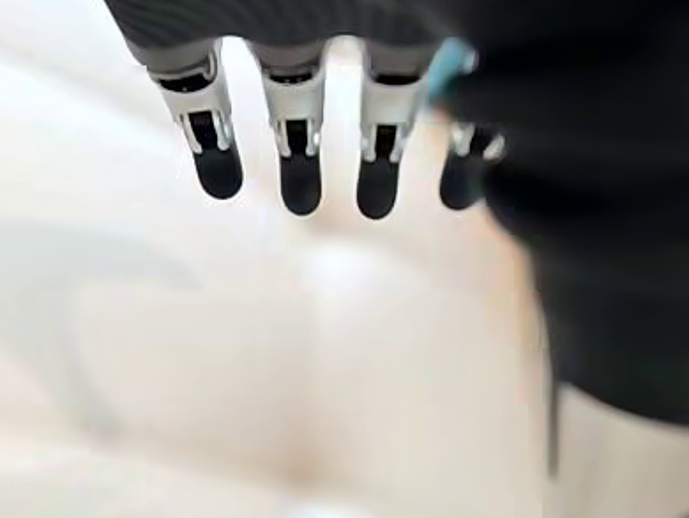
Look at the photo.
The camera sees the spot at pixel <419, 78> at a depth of 105 millimeters.
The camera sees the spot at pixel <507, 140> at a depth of 62 millimeters.
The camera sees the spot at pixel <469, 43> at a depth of 60 millimeters.
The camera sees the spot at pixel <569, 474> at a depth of 87 millimeters.
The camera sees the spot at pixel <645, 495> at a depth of 79 millimeters.
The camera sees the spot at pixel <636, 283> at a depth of 59 millimeters.
